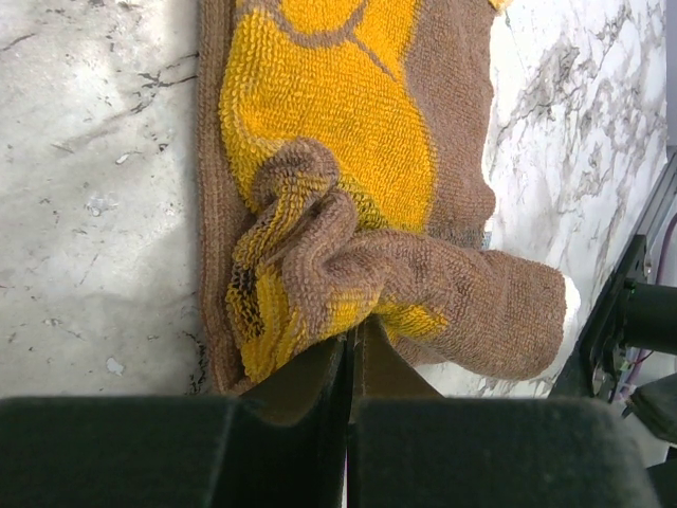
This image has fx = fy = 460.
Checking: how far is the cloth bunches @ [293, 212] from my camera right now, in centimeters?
About 11.4 cm.
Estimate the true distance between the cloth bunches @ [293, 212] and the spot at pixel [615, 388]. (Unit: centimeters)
Around 45.0 cm.
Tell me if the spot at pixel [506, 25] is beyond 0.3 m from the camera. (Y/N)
N
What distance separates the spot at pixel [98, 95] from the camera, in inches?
It's about 4.0 in away.
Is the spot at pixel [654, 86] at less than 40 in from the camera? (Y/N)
Y
